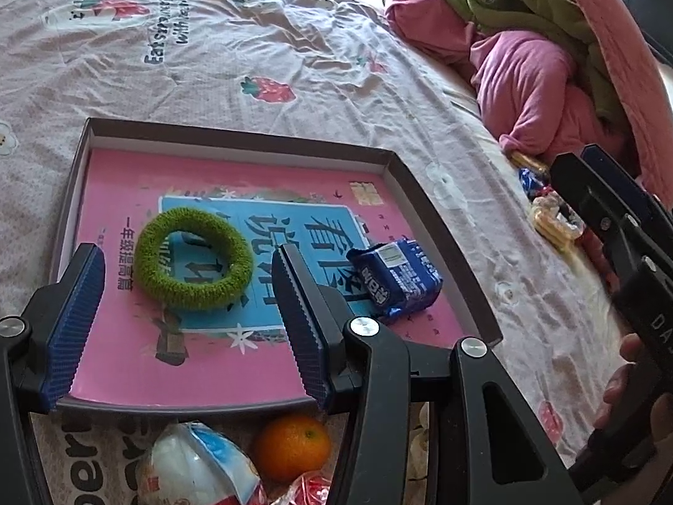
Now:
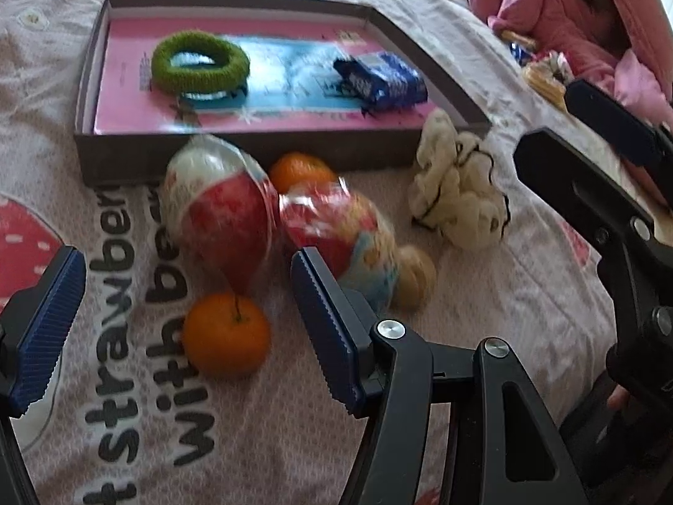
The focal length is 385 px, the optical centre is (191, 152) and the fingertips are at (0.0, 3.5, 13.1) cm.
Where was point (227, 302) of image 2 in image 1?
out of view
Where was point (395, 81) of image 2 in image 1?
[414, 290]
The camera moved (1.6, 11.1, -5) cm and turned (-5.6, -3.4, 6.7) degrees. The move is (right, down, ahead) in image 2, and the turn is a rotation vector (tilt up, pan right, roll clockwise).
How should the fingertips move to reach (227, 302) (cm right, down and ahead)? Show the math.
Same point in image 1: out of view, so can't triangulate
Depth: about 15.2 cm
Right of the camera: about 1.5 cm
Down from the camera: about 6.3 cm
From the fingertips = (right, down, depth) - fingertips = (1.5, 6.3, 15.2) - (0.0, 3.5, 13.1) = (1.5, 2.8, 2.1) cm
Is that point where the fingertips would close? no
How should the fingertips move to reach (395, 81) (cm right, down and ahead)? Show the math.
Same point in image 1: (414, 290)
Lens distortion: too large to triangulate
Depth: about 26.9 cm
Right of the camera: about 16.1 cm
Down from the camera: about -5.6 cm
From the fingertips = (right, down, depth) - fingertips = (16.1, -5.6, 26.9) - (0.0, 3.5, 13.1) = (16.1, -9.1, 13.8) cm
Is that point where the fingertips would close? no
